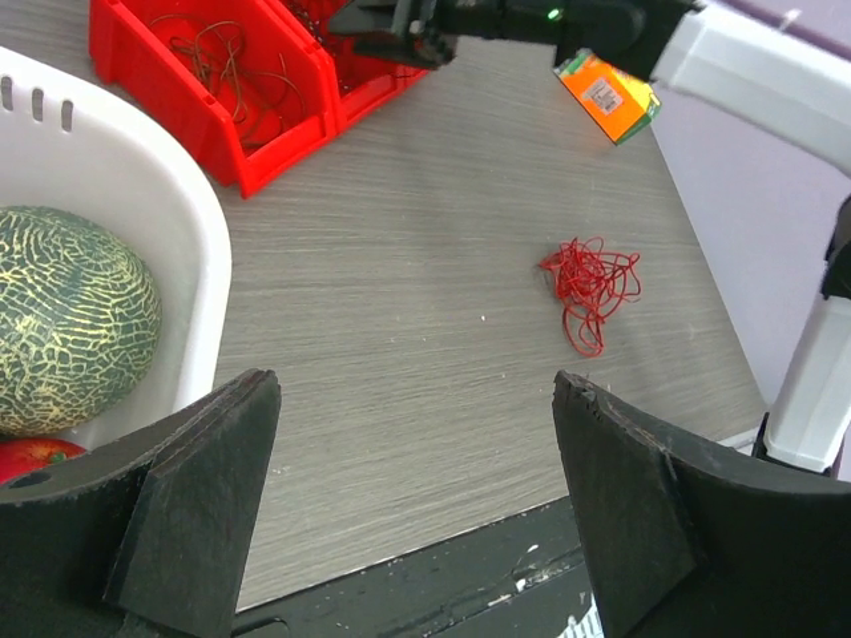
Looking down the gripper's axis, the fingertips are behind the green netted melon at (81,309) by 76 mm.
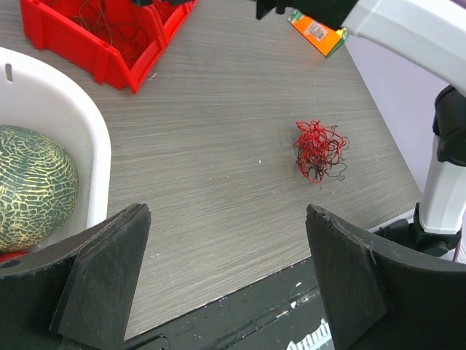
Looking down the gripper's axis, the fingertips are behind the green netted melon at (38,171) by 79 mm.
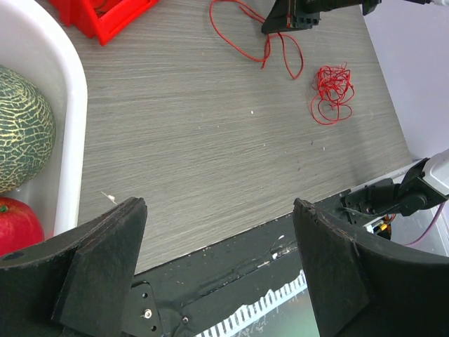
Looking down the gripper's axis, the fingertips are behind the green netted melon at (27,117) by 95 mm.
